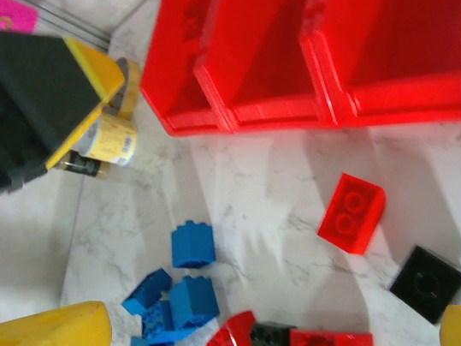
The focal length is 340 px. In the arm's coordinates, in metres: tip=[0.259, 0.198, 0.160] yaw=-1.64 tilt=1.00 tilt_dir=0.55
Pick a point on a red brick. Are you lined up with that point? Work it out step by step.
Red brick: pixel (351, 211)
Going straight down, the gripper lands at: (432, 313)
Error right in the image ~ -0.044 m
Error up in the image ~ 0.064 m
Image right, in the arm's axes = (cos(yaw), sin(yaw)) = (cos(-1.64), sin(-1.64)) = (-0.069, -0.998)
Image up, in the arm's axes = (-sin(yaw), cos(yaw)) = (0.998, -0.069)
Move = error right * image right + error up * image up = -0.044 * (-0.069, -0.998) + 0.064 * (0.998, -0.069) = (0.067, 0.039) m
Target = tip + move = (0.259, 0.198) + (0.067, 0.039) = (0.326, 0.237) m
Distance to move = sqrt(0.067**2 + 0.039**2) = 0.078 m
Lined up (within 0.02 m)? 0.078 >= 0.02, so no
